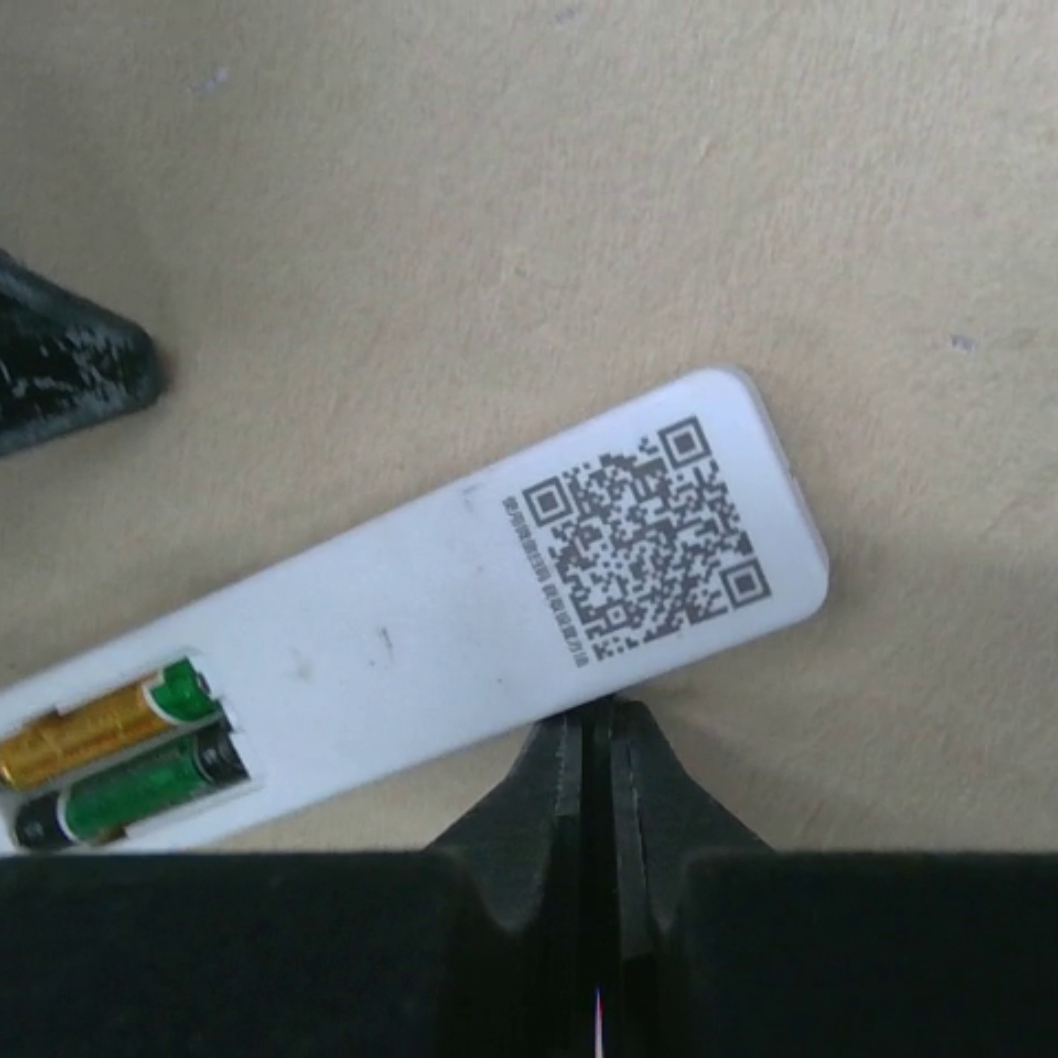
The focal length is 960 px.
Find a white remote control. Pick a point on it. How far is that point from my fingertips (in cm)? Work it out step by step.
Where the fingertips would meet: pixel (600, 712), depth ≈ 14.8 cm
White remote control: pixel (618, 552), depth ≈ 12.6 cm
Forward = object depth - fingertip depth = 12.6 - 14.8 = -2.2 cm
Right of the fingertips ≈ 0.3 cm
Down from the fingertips ≈ -2.5 cm
Distance = sqrt(forward^2 + right^2 + down^2) = sqrt((-2.2)^2 + 0.3^2 + (-2.5)^2) = 3.3 cm
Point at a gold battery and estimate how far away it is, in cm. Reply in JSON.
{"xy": [67, 739], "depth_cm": 14.9}
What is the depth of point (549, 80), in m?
0.135
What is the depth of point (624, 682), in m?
0.131
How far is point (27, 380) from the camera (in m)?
0.134
